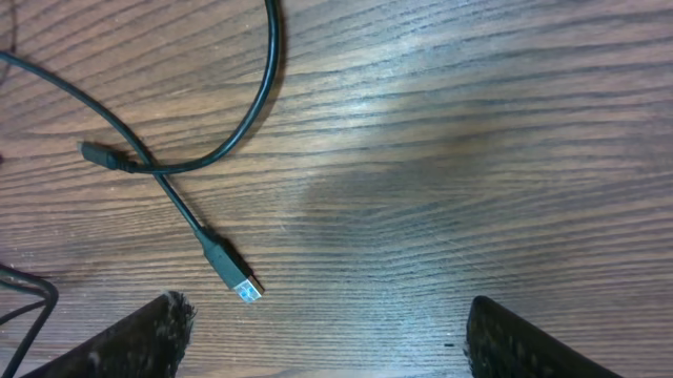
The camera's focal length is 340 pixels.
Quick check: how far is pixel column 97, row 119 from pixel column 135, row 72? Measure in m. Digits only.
0.038

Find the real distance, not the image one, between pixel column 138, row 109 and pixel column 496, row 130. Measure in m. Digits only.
0.180

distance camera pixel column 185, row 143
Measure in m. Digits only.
0.181

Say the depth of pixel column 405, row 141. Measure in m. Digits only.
0.154

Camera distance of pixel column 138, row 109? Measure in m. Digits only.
0.183

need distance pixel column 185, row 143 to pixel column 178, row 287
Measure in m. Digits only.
0.089

